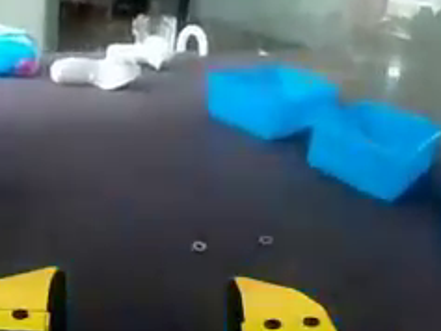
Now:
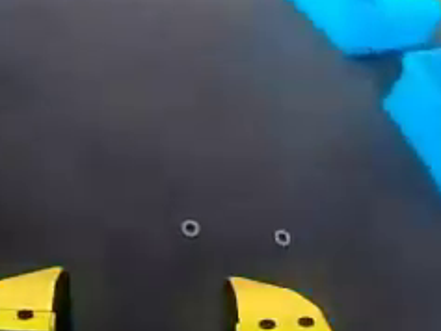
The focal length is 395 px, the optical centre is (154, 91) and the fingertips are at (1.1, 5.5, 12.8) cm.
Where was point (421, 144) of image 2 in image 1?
[344, 173]
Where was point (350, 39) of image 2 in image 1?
[269, 127]
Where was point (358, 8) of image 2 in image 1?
[269, 102]
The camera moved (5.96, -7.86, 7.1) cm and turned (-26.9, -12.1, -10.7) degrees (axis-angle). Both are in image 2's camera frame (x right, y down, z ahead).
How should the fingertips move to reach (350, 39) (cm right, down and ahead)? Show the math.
In image 1: (269, 127)
Lens distortion: too large to triangulate
Estimated depth ≈ 31.7 cm
Right of the camera ≈ 17.3 cm
Down from the camera ≈ -4.6 cm
Offset = (right, down, depth) - fingertips = (17.3, -4.6, 31.7) - (1.1, 5.5, 12.8) = (16.2, -10.1, 18.9) cm
Between the fingers? no
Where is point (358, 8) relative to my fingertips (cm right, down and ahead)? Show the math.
In image 1: (269, 102)
Lens distortion: too large to triangulate
Estimated depth ≈ 30.0 cm
Right of the camera ≈ 17.3 cm
Down from the camera ≈ -7.1 cm
Offset = (right, down, depth) - fingertips = (17.3, -7.1, 30.0) - (1.1, 5.5, 12.8) = (16.2, -12.6, 17.2) cm
Between the fingers? no
